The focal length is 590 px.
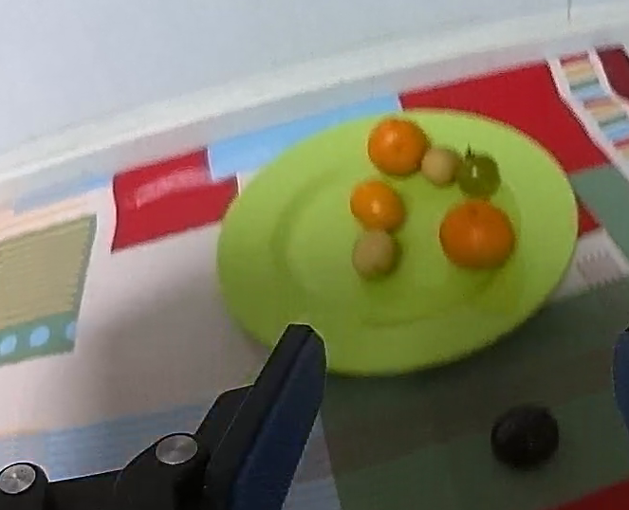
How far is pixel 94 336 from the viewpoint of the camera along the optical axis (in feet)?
1.20

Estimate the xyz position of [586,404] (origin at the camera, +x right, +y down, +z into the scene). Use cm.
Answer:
(12.4, 7.4, 24.8)

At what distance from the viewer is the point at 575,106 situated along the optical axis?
0.40 meters

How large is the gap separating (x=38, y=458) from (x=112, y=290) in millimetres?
130

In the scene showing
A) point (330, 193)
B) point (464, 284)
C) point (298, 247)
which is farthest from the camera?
point (330, 193)

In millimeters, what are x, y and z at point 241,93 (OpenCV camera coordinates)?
(-60, -122, 442)

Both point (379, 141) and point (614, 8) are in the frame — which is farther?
point (614, 8)

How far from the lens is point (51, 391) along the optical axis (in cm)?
33.9

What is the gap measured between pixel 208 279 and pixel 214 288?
11mm

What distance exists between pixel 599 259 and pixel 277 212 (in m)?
0.20

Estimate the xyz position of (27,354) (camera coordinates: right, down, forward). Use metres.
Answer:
(-0.202, 0.072, 0.367)

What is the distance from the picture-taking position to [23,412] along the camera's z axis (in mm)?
332

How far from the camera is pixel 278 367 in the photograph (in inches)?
4.05

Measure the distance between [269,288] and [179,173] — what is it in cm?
15.8

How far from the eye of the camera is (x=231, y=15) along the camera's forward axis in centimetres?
40.4

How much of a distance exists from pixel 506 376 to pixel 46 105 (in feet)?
1.30

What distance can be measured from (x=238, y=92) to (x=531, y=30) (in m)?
0.24

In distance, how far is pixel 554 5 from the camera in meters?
0.41

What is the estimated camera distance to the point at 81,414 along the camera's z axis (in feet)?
1.05

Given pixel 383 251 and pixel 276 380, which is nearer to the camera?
pixel 276 380

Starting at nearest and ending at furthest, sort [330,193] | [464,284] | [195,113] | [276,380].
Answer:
1. [276,380]
2. [464,284]
3. [330,193]
4. [195,113]

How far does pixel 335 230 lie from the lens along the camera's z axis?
0.37 metres

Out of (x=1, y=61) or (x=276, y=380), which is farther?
(x=1, y=61)
